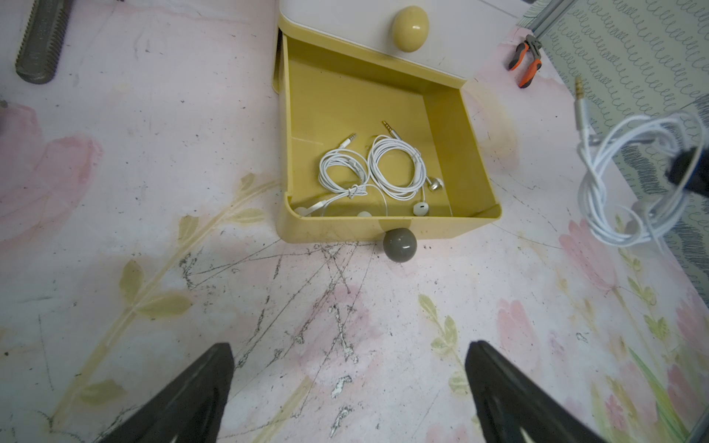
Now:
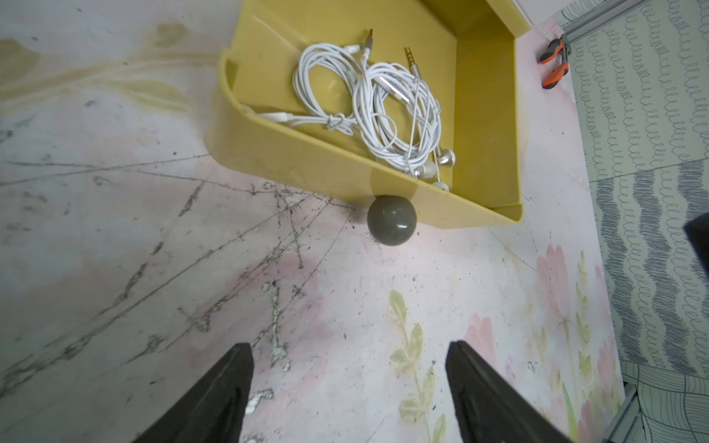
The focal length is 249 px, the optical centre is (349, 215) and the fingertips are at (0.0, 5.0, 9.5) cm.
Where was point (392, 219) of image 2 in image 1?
[398, 244]
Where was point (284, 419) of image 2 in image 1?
[362, 396]
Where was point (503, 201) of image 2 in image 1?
[484, 205]
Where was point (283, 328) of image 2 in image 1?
[347, 334]
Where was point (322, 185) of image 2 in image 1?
[350, 235]
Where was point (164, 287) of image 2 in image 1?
[275, 321]
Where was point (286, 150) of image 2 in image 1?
[324, 226]
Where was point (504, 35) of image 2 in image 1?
[450, 89]
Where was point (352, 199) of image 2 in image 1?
[372, 238]
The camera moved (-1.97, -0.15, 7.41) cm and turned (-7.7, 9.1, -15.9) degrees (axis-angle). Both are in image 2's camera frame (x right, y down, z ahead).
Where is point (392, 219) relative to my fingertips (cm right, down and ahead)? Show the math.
Same point in image 1: (398, 244)
Lens distortion: small
Corrected for the turn = (398, 244) rotated by (7.7, -9.1, 15.9) degrees = (353, 217)
Disparity in x = 353 − 392 = -39 px
Pixels from centre = 353 − 349 = 4 px
Depth = (focal length × move right − pixels from centre × move ahead) / disparity = (249 × (-1.97) − 4 × 7.41) / (-39) = (-490.53 − 29.64) / (-39) = -520.17 / (-39) = 13.3 cm
Right of the camera = (x − centre x) × depth / focal length = (392 − 349) × 13.3 / 249 = 2.3 cm
Down from the camera = (y − centre y) × depth / focal length = (219 − 215) × 13.3 / 249 = 0.2 cm
Offset = (right, down, depth) − fingertips = (2.3, 0.2, 13.3) − (0.0, 5.0, 9.5) = (2.3, -4.8, 3.8) cm
Is that point where the fingertips would close? no
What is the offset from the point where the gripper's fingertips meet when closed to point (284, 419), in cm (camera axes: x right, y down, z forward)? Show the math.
Same point in image 1: (362, 396)
Lens distortion: small
Corrected for the turn = (362, 396) rotated by (7.7, -9.1, 15.9) degrees = (281, 344)
Disparity in y = 344 − 419 = -75 px
Pixels from centre = 344 − 215 = 129 px
Depth = (focal length × move down − pixels from centre × move ahead) / disparity = (249 × (-0.15) − 129 × 7.41) / (-75) = (-37.35 − 955.89) / (-75) = -993.24 / (-75) = 13.2 cm
Right of the camera ≈ -3.5 cm
Down from the camera ≈ 10.2 cm
Offset = (right, down, depth) − fingertips = (-3.5, 10.2, 13.2) − (0.0, 5.0, 9.5) = (-3.5, 5.2, 3.7) cm
Is that point where the fingertips would close? no
